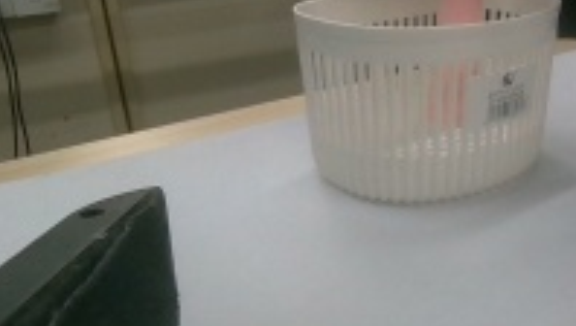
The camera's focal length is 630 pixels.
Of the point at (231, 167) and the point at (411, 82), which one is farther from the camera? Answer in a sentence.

My answer is the point at (231, 167).

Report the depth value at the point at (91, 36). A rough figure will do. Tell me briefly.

Approximately 58 inches.

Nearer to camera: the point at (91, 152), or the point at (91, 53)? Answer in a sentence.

The point at (91, 152) is in front.

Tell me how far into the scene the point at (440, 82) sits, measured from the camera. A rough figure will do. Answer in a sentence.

I'd estimate 12 inches.

